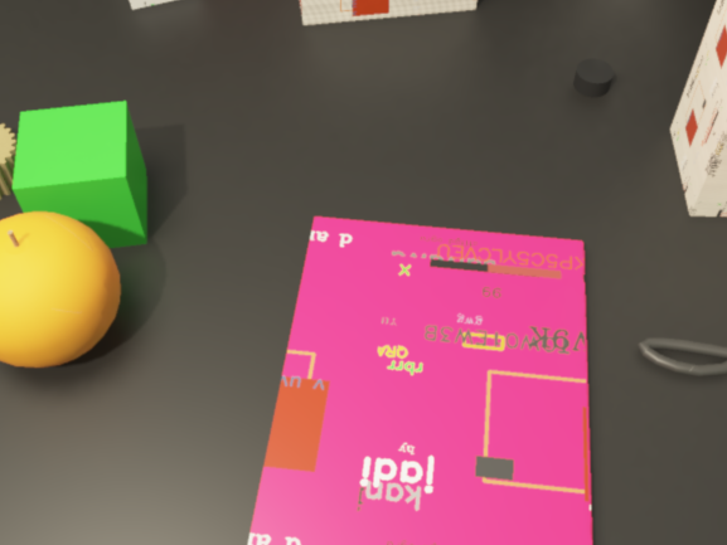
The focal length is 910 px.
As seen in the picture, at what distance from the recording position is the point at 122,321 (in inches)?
19.78

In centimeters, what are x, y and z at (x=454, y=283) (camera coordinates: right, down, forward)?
(5.0, 0.6, 50.2)

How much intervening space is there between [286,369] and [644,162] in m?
0.27

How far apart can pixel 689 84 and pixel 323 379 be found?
0.946 feet

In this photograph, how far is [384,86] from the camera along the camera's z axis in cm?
61.2

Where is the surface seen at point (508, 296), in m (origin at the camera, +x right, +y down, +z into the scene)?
(0.079, 0.013, 0.496)

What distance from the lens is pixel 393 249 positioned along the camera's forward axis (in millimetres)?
516

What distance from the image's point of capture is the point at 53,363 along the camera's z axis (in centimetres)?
45.9

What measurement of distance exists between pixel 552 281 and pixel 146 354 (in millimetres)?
224

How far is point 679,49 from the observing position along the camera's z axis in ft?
2.08

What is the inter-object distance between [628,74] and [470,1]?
125 millimetres

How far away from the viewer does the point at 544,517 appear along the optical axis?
1.386 feet

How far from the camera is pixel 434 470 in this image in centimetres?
43.7

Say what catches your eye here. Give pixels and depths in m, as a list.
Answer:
- cube [85,170]: 0.490 m

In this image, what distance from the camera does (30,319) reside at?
17.10 inches
